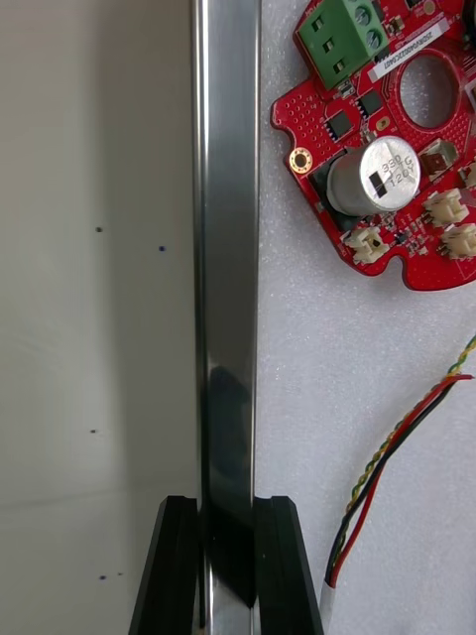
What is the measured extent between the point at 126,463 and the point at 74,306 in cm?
5.9

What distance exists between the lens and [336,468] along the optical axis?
0.543 ft

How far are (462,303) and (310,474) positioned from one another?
0.10 meters

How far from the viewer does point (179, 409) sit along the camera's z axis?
0.458ft

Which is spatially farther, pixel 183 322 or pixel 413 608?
pixel 413 608

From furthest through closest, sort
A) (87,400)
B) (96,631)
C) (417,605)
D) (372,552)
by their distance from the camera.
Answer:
(417,605)
(372,552)
(96,631)
(87,400)

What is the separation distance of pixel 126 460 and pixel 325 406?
3.09 inches

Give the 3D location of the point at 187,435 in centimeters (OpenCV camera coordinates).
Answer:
(-1.5, 4.3, 14.2)

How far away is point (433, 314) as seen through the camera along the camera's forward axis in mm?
162

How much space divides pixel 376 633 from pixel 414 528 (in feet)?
0.20

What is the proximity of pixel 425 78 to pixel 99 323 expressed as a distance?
0.14m

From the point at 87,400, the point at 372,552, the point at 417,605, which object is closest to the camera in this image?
the point at 87,400

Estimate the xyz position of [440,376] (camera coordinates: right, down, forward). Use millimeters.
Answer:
(93, 26, 171)

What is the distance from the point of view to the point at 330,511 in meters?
0.17

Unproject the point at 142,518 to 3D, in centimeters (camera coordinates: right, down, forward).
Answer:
(-3.3, 7.5, 14.5)

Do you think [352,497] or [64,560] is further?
[352,497]

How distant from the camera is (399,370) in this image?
0.16 metres

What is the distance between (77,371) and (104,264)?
3.6cm

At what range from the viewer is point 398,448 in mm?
173

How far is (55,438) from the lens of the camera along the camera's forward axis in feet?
0.42

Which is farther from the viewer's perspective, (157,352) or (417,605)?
(417,605)

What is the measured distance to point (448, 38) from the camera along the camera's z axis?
0.445ft

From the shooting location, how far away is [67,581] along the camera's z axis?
14.3 centimetres
